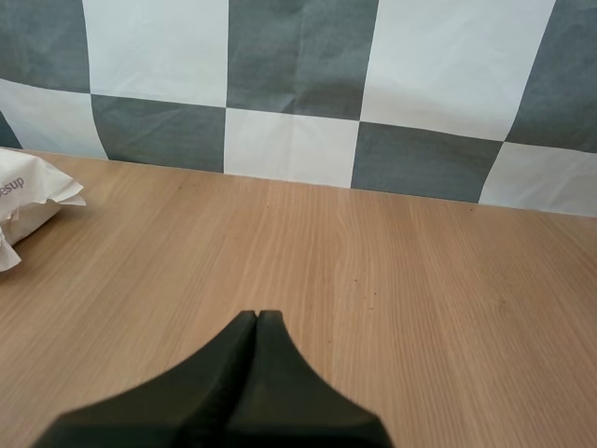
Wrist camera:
closest between the point at 398,411 and the point at 118,182	the point at 398,411
camera depth of the point at 539,247	36.1 centimetres
lens-to-point at 303,14 distance	36.6 centimetres
spatial distance the point at 398,411 to the point at 303,14	36.5 centimetres
camera-to-point at 80,152 distance	44.8 centimetres
